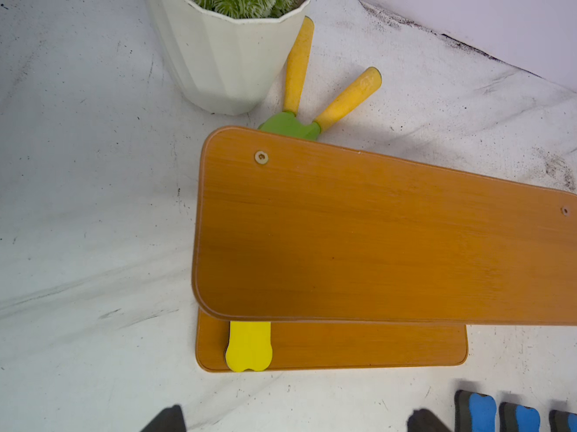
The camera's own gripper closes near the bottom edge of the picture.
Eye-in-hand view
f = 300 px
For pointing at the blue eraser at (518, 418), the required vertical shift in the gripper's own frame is down.
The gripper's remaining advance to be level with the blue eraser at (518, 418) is 6.1 inches.
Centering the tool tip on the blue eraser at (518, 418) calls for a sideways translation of 9.6 inches right.
